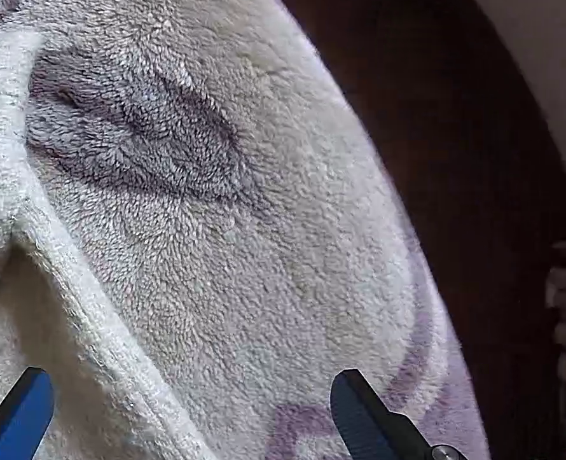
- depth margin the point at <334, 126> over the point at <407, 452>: 143 millimeters.
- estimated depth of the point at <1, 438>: 60 millimeters.
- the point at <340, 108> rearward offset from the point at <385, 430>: 138 millimeters.
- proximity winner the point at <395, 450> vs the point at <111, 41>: The point at <395, 450>.
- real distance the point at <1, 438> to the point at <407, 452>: 90 millimeters.
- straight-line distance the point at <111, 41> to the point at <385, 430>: 237 millimeters.
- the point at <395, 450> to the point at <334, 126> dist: 177 millimeters.
